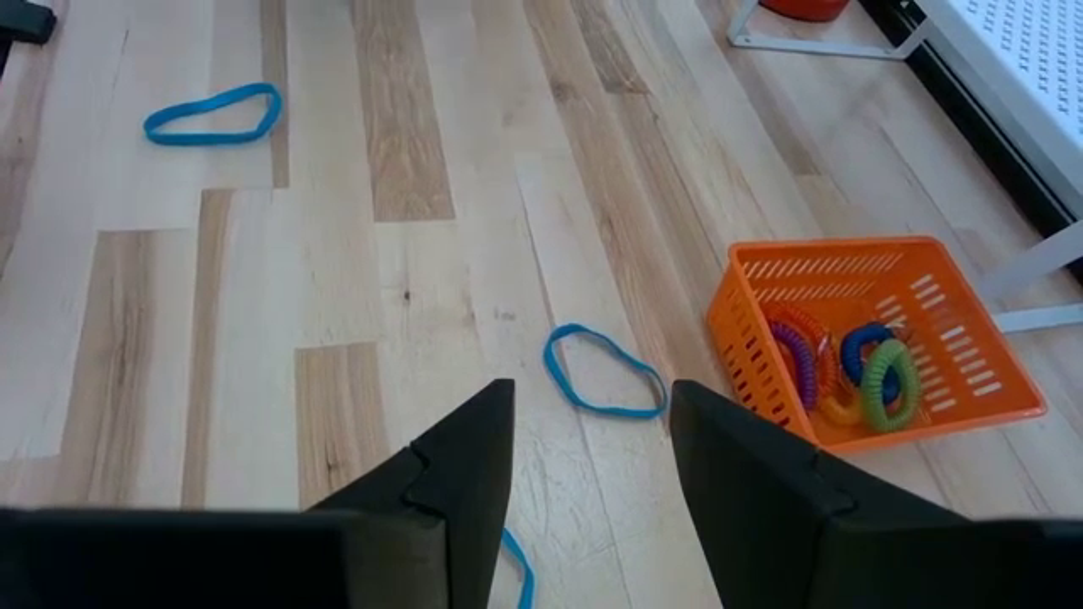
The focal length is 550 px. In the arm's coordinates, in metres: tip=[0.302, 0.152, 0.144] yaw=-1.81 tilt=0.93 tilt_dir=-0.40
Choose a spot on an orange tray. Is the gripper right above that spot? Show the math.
Orange tray: at (880, 347)
Spot straight below the gripper: (489, 538)
Offset right in the image ≈ 0.208 m
Offset up in the image ≈ 0.103 m
Image right, in the arm's axes = (cos(yaw), sin(yaw)) = (cos(-1.81), sin(-1.81)) = (-0.237, -0.972)
Image up, in the arm's axes = (-sin(yaw), cos(yaw)) = (0.972, -0.237)
Move = offset right * image right + offset up * image up = 0.208 * (-0.237, -0.972) + 0.103 * (0.972, -0.237) = (0.051, -0.227) m
New position = tip + move = (0.302, 0.152) + (0.051, -0.227) = (0.353, -0.075) m
Length of the move = sqrt(0.051^2 + (-0.227)^2) = 0.233 m
Lined up (within 0.02 m)? 0.233 >= 0.02, so no
